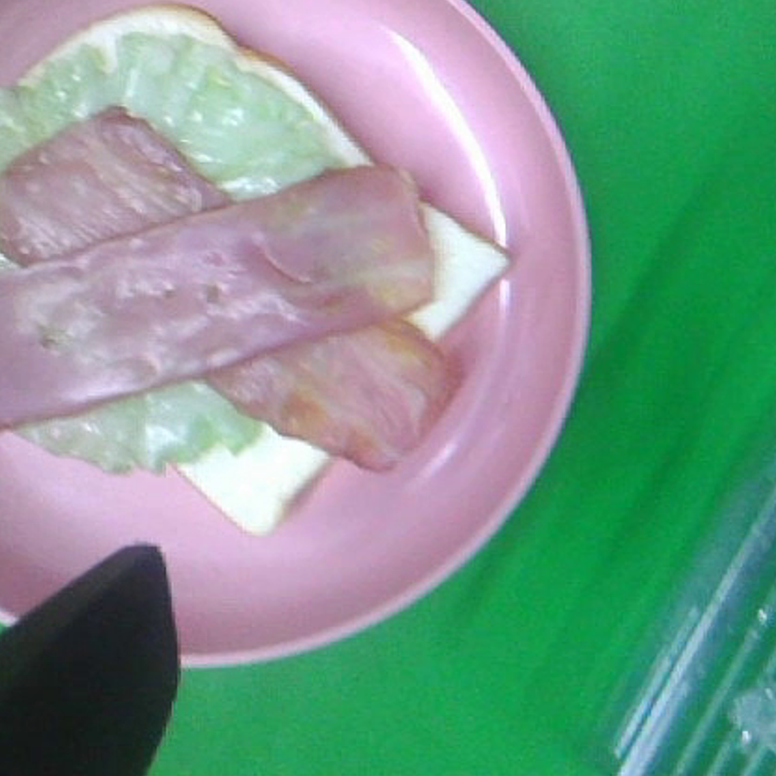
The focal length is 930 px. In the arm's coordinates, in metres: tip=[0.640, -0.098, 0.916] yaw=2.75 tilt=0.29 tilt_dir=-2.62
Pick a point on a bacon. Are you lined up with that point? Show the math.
Bacon: pixel (174, 303)
Going straight down, the gripper lands at: (387, 392)
Gap right in the picture: about -0.056 m
Gap up in the picture: about 0.026 m
Picture right, in the arm's axes = (cos(yaw), sin(yaw)) = (cos(2.75), sin(2.75)) = (-0.924, 0.382)
Picture up, in the arm's axes = (-sin(yaw), cos(yaw)) = (-0.382, -0.924)
Move = gap right * picture right + gap up * picture up = -0.056 * (-0.924, 0.382) + 0.026 * (-0.382, -0.924) = (0.042, -0.045) m
Goal = tip + move = (0.640, -0.098) + (0.042, -0.045) = (0.682, -0.143) m
Length of the move = sqrt(0.042^2 + (-0.045)^2) = 0.062 m
Lined up (within 0.02 m)? 0.062 >= 0.02, so no
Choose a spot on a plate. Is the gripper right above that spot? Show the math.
Plate: pixel (2, 519)
Going straight down, the gripper lands at: (387, 392)
Gap right in the picture: about -0.105 m
Gap up in the picture: about -0.036 m
Picture right, in the arm's axes = (cos(yaw), sin(yaw)) = (cos(2.75), sin(2.75)) = (-0.924, 0.382)
Picture up, in the arm's axes = (-sin(yaw), cos(yaw)) = (-0.382, -0.924)
Move = gap right * picture right + gap up * picture up = -0.105 * (-0.924, 0.382) + (-0.036) * (-0.382, -0.924) = (0.111, -0.007) m
Goal = tip + move = (0.640, -0.098) + (0.111, -0.007) = (0.751, -0.105) m
Length of the move = sqrt(0.111^2 + (-0.007)^2) = 0.111 m
Lined up (within 0.02 m)? 0.111 >= 0.02, so no
